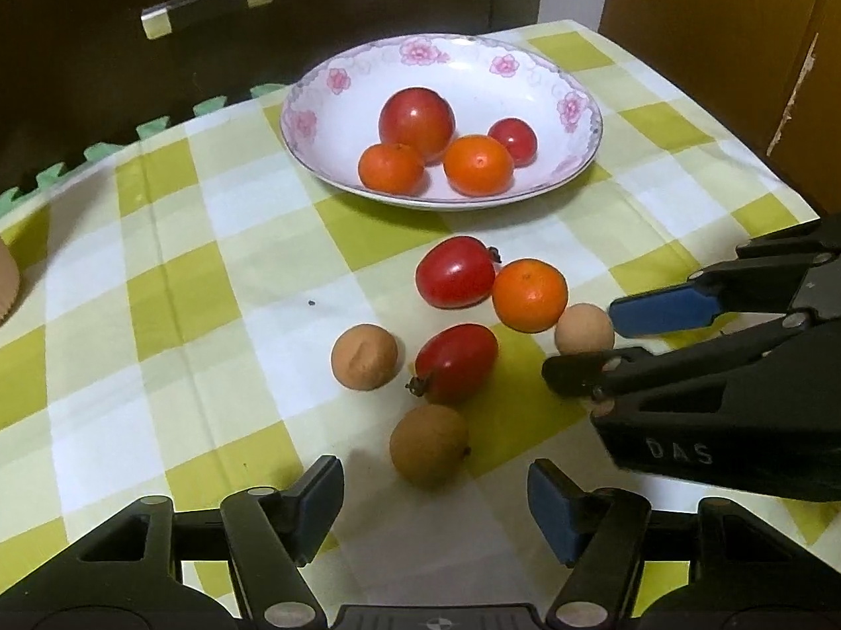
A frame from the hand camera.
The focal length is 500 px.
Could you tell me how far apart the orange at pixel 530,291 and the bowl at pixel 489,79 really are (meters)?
0.191 m
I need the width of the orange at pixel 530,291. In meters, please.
0.032 m
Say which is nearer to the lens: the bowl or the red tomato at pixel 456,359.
The red tomato
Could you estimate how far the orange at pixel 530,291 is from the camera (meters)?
0.204 m
